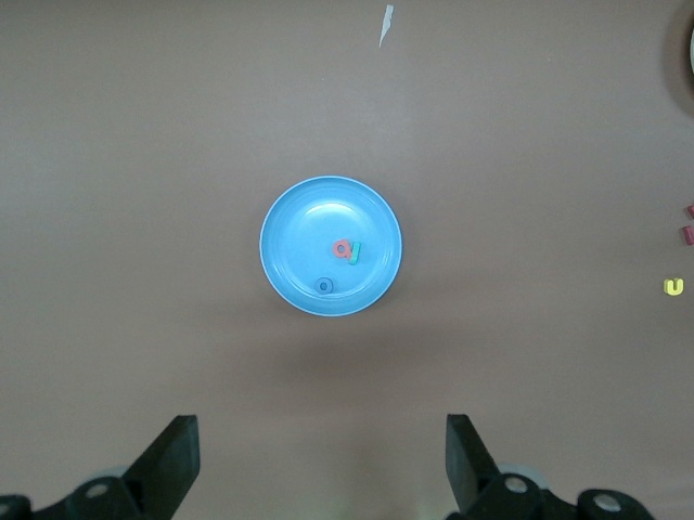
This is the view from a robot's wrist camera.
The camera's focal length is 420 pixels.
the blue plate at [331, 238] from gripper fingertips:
45.0 centimetres
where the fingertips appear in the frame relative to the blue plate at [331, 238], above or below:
below
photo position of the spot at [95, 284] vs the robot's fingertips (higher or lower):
higher
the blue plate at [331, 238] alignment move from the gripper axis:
left 1.8 centimetres; up 6.1 centimetres
